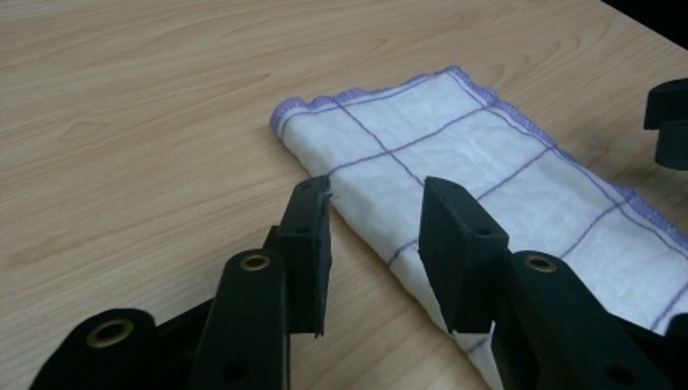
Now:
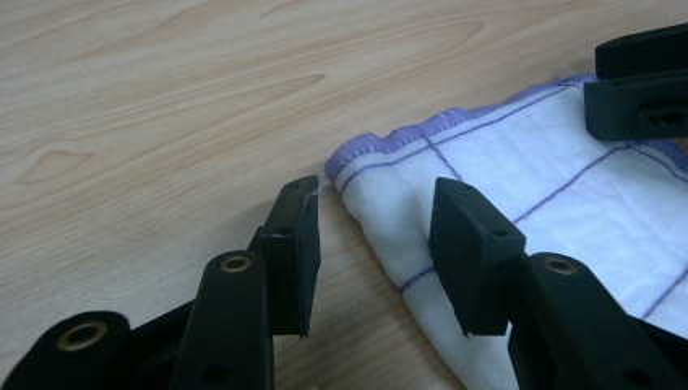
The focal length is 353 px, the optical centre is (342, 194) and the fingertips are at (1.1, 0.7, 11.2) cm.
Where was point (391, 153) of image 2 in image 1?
[313, 109]
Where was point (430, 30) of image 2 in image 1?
[348, 44]
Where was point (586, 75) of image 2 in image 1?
[455, 69]
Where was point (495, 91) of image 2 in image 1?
[391, 81]
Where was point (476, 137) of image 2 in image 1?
[371, 104]
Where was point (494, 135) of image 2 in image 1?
[384, 104]
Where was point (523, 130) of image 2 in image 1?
[406, 102]
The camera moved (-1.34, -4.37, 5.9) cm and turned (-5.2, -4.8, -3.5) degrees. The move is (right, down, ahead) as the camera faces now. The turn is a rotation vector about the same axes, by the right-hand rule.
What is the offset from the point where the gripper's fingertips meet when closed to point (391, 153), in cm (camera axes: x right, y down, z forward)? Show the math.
Same point in image 1: (313, 109)
Lens distortion: small
Without the rotation = (313, 109) rotated by (5.2, 4.8, 3.5) degrees = (349, 74)
Disparity in y = 74 - 153 = -79 px
Pixels from centre = 74 - 194 = -120 px
Depth = (focal length * move down - pixels from centre * move ahead) / disparity = (353 * (-4.37) - (-120) * 5.9) / (-79) = (-1542.61 - (-708)) / (-79) = -834.61 / (-79) = 10.6 cm
Right of the camera = (x - centre x) * depth / focal length = (391 - 342) * 10.6 / 353 = 1.5 cm
Down from the camera = (y - centre y) * depth / focal length = (153 - 194) * 10.6 / 353 = -1.2 cm
Offset = (right, down, depth) - fingertips = (1.5, -1.2, 10.6) - (1.1, 0.7, 11.2) = (0.4, -1.9, -0.6) cm
Between the fingers? no
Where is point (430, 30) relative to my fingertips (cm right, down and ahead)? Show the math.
Same point in image 1: (348, 44)
Lens distortion: small
Without the rotation = (348, 44) rotated by (5.2, 4.8, 3.5) degrees = (389, 5)
Disparity in x = 389 - 430 = -41 px
Pixels from centre = 389 - 342 = 47 px
Depth = (focal length * move right - pixels from centre * move ahead) / disparity = (353 * (-1.34) - 47 * 5.9) / (-41) = (-473.02 - 277.3) / (-41) = -750.32 / (-41) = 18.3 cm
Right of the camera = (x - centre x) * depth / focal length = (430 - 342) * 18.3 / 353 = 4.6 cm
Down from the camera = (y - centre y) * depth / focal length = (30 - 194) * 18.3 / 353 = -8.5 cm
Offset = (right, down, depth) - fingertips = (4.6, -8.5, 18.3) - (1.1, 0.7, 11.2) = (3.5, -9.2, 7.1) cm
Between the fingers? no
